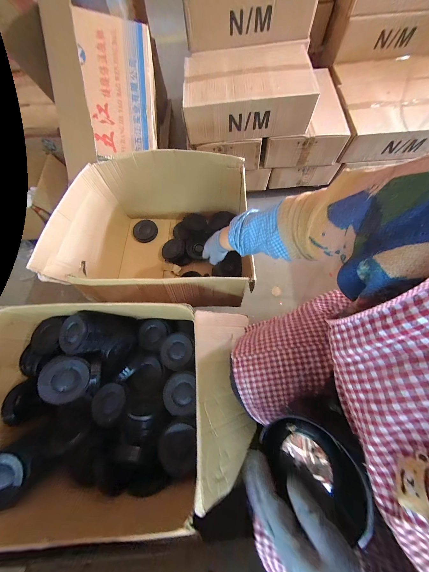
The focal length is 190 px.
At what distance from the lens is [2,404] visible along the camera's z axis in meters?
0.557

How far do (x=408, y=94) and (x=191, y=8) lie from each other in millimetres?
1416

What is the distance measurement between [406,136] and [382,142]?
125 millimetres

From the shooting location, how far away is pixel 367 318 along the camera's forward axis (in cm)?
20.1

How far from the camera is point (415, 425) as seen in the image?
0.172 m

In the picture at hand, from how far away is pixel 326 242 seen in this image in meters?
0.260

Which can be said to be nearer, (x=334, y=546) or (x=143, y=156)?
(x=334, y=546)

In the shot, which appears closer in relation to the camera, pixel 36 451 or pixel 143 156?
pixel 36 451

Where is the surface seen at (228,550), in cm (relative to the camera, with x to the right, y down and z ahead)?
(3.2, 60.0, 42.9)

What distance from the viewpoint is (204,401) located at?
0.440m

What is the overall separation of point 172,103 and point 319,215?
219.4 centimetres

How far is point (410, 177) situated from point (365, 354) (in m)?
0.178

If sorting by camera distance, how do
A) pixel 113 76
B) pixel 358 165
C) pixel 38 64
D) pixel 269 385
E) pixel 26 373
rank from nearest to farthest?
pixel 269 385 → pixel 26 373 → pixel 113 76 → pixel 38 64 → pixel 358 165

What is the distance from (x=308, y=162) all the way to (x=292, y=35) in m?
0.810

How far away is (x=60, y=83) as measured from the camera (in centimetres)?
68.7

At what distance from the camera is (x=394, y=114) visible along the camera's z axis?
1224mm

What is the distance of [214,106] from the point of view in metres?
0.917

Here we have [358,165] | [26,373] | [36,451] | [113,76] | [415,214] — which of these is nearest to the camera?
[415,214]

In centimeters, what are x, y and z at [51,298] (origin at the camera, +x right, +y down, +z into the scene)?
(-127.2, 9.8, 147.6)

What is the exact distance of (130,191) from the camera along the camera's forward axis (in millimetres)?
833

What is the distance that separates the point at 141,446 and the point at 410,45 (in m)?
2.706

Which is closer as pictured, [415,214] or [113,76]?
[415,214]

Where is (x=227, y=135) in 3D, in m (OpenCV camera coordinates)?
(0.071, -0.828, 1.040)
